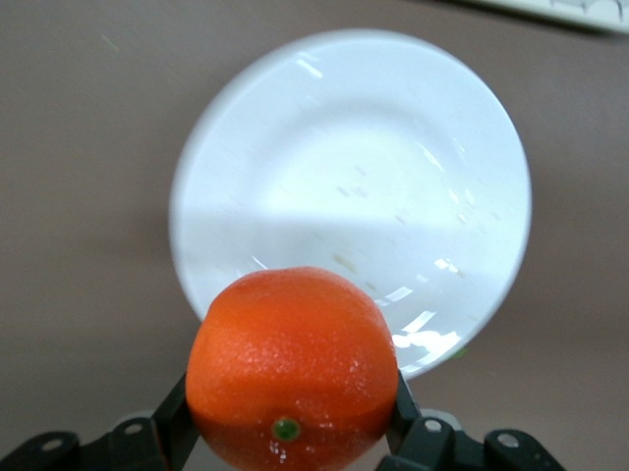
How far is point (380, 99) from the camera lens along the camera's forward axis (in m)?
0.23

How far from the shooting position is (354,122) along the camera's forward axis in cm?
24.0

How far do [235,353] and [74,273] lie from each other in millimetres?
182

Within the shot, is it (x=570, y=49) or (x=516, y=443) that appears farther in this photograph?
(x=570, y=49)

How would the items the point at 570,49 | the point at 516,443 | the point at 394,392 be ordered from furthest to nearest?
the point at 570,49, the point at 394,392, the point at 516,443

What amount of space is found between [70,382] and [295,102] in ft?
0.79

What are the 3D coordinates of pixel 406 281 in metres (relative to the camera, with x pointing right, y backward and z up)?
(0.066, -0.283, -0.031)

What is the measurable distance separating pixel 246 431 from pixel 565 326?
1.064 ft

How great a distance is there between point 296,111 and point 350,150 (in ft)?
0.15

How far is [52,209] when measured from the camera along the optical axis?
22.9cm

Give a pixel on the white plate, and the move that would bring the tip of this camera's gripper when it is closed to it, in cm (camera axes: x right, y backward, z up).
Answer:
(354,177), offset (3.5, -9.1, 10.4)

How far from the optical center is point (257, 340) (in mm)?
116

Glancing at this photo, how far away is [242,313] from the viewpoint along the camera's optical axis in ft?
0.40

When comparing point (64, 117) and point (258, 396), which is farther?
point (64, 117)

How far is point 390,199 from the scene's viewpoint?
10.40 inches

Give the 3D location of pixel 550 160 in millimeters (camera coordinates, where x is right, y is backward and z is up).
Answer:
(174, -283, 59)

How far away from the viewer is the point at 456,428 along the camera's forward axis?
11.8cm

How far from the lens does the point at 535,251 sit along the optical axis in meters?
0.30
